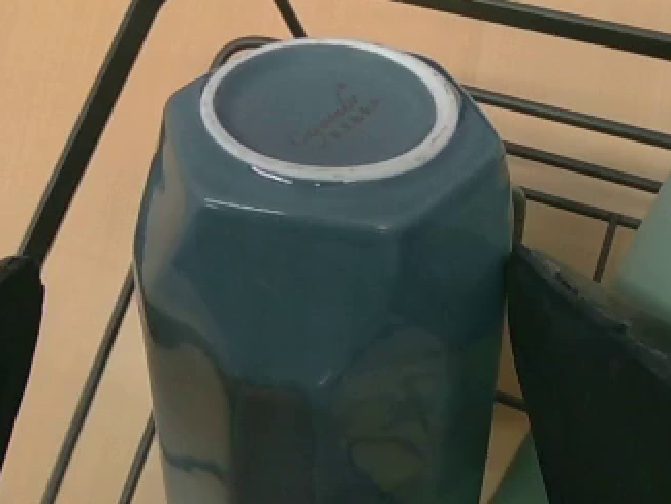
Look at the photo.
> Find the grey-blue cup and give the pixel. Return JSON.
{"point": [327, 412]}
